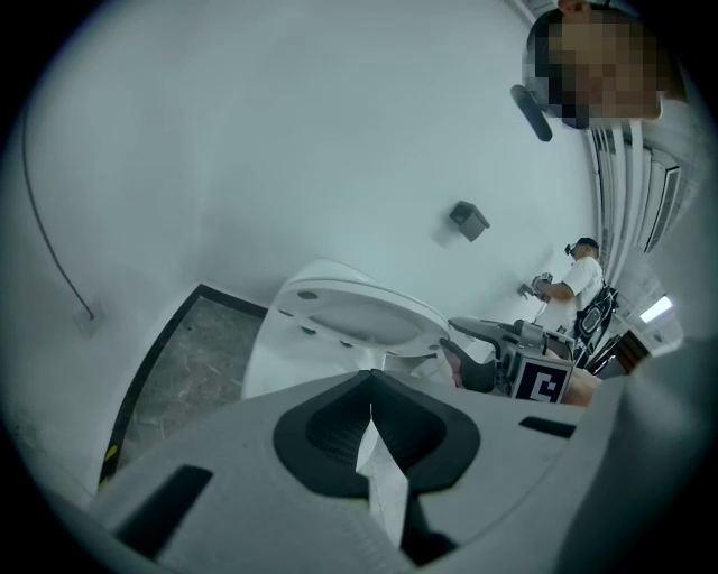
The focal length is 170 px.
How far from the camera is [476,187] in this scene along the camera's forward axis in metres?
0.701

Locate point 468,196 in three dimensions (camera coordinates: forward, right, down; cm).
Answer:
(72.6, 52.6, -46.4)

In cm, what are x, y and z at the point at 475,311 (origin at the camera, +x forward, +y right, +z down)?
(125.3, 90.8, 19.3)

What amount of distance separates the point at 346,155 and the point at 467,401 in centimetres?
76.8

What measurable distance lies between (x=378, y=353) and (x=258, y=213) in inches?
29.43

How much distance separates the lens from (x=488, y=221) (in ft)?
2.690

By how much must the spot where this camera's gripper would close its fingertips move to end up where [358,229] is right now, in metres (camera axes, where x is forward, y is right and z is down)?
(0.637, -0.036, -0.320)

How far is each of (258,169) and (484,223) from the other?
104.2cm

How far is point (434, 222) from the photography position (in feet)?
2.576

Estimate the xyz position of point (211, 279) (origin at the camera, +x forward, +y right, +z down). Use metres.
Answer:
(0.737, -0.828, -0.044)

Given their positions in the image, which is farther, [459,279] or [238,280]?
[459,279]

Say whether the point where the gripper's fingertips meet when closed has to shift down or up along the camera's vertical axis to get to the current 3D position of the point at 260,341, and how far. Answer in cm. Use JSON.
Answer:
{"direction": "down", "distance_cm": 9.4}

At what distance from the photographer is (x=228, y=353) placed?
2.138ft

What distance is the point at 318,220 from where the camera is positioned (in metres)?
0.693

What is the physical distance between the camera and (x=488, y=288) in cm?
113.5

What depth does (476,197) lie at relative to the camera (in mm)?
734

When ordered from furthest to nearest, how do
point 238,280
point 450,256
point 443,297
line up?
point 443,297 → point 450,256 → point 238,280

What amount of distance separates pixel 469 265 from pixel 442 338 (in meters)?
0.907

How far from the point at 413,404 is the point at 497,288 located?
1513 millimetres

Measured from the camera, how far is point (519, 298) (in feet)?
4.351

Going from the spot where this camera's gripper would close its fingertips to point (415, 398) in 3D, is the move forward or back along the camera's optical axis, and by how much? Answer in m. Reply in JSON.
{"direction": "back", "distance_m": 0.045}

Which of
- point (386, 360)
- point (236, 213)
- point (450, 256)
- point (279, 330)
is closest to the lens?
point (279, 330)

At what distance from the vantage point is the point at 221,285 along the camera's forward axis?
76.4 centimetres

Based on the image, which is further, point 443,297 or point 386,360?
point 386,360

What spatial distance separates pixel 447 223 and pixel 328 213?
0.591 meters

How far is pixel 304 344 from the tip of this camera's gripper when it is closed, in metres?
0.476

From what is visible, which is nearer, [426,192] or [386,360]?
[426,192]
